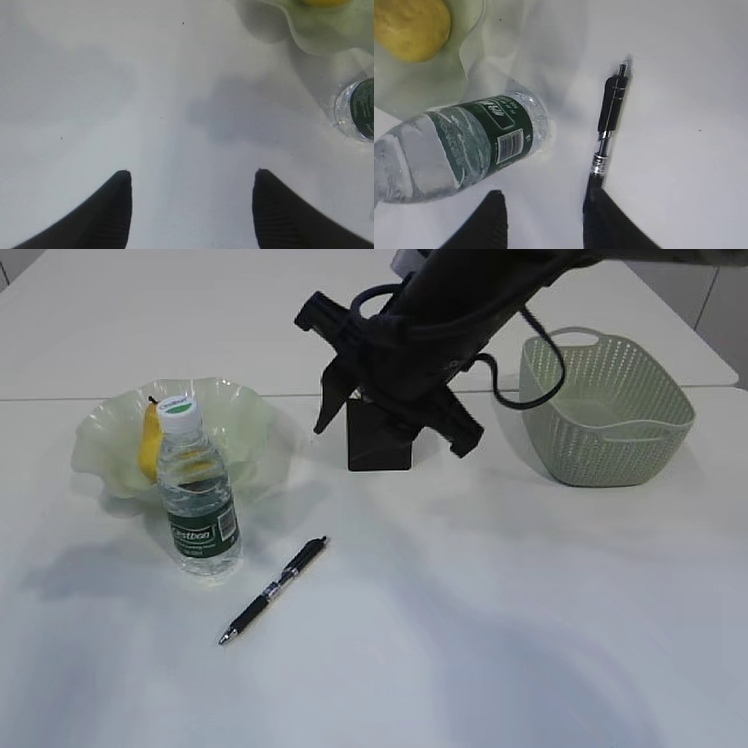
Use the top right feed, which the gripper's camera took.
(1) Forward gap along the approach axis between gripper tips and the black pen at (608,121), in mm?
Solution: approximately 148 mm
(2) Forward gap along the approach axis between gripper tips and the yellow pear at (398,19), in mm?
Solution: approximately 218 mm
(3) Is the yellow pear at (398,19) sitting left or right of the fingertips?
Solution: left
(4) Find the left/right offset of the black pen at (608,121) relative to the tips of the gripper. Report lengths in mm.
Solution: right by 54 mm
